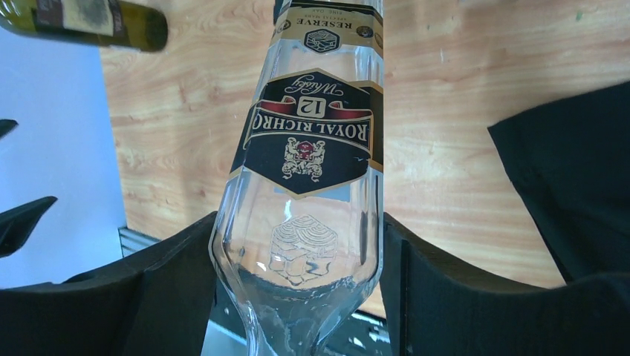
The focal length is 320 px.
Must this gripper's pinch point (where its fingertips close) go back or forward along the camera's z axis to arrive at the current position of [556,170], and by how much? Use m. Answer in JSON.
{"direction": "forward", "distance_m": 0.073}

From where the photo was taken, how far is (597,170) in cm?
20.8

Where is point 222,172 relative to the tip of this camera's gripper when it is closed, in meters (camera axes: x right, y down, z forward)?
(-0.134, -0.026, 0.351)

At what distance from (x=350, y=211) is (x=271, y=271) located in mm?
36

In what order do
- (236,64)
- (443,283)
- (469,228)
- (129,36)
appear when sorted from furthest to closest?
(129,36), (236,64), (469,228), (443,283)

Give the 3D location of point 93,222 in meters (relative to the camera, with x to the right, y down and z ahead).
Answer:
(-0.527, 0.111, 0.763)

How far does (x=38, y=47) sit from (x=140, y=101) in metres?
0.264

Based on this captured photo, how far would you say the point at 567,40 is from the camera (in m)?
0.223

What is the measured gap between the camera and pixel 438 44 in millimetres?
276

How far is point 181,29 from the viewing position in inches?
19.87

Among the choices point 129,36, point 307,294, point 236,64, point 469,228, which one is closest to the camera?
point 307,294

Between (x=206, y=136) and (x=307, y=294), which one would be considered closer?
(x=307, y=294)

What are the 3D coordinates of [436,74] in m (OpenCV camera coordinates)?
(0.110, -0.090, 0.281)

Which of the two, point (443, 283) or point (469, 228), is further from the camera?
point (469, 228)

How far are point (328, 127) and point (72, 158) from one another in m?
0.804

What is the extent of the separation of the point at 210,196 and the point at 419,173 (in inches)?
13.93

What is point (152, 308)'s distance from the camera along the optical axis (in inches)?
2.99

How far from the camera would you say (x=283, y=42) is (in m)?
0.165

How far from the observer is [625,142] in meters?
0.202

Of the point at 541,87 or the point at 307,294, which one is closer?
the point at 307,294

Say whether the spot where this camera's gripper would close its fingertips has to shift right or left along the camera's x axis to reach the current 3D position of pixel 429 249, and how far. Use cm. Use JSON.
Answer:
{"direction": "right", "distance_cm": 4.1}

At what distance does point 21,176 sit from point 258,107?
772 millimetres

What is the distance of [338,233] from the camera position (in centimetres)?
11.7

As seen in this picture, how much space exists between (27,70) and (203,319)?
81.2cm

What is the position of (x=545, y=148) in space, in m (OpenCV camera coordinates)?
(0.166, -0.020, 0.225)

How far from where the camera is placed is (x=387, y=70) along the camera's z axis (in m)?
0.308

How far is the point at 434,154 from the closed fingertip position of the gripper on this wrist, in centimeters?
19.1
